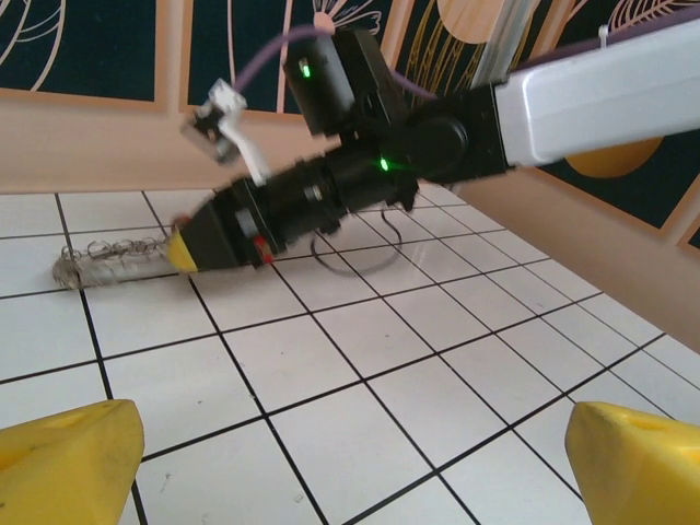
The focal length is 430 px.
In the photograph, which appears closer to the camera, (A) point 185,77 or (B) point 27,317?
(B) point 27,317

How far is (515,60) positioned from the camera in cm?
82.9

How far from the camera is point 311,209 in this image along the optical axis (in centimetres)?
32.6

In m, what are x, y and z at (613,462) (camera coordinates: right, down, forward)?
(0.049, 0.037, 0.080)

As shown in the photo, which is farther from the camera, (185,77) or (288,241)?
(185,77)

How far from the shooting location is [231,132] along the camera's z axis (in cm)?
32.5

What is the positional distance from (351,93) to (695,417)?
507 mm

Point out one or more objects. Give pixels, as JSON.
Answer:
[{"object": "keyring", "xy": [109, 258]}]

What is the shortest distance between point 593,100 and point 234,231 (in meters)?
0.26

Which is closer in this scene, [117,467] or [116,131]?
[117,467]

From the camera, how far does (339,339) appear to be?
1.440 feet

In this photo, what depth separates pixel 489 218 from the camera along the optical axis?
835mm

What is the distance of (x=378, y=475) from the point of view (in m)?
0.32

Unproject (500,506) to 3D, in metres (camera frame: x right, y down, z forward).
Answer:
(0.115, 0.183, 0.324)

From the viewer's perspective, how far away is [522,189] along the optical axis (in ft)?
2.80

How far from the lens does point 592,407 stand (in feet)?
0.28

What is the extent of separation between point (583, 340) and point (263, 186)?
45.5 centimetres

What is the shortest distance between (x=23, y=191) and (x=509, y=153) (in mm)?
557
